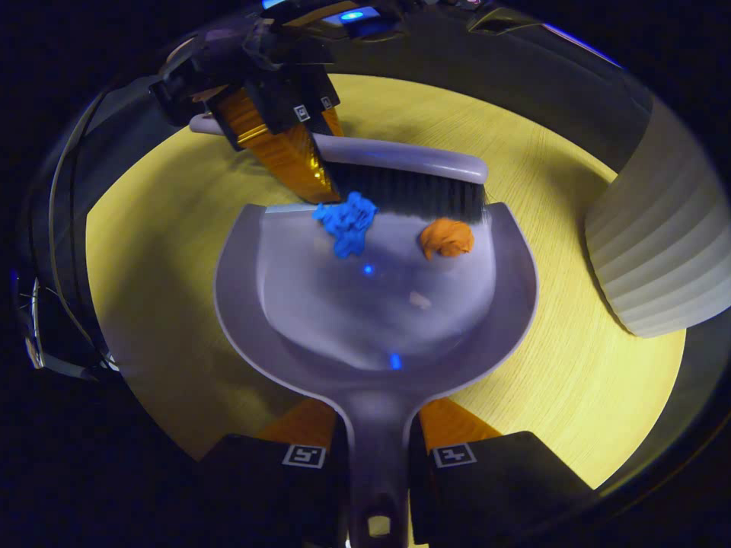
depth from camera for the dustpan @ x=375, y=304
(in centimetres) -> Roughly 15.6 centimetres.
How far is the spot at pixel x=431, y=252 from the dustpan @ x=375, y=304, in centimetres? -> Roughly 5.6 centimetres in a straight line.
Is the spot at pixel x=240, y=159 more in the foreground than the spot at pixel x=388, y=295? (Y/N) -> N
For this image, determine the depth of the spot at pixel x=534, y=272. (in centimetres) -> The spot at pixel x=534, y=272 sits about 12.0 centimetres away.
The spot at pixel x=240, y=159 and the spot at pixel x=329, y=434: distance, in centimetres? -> About 32.7 centimetres.
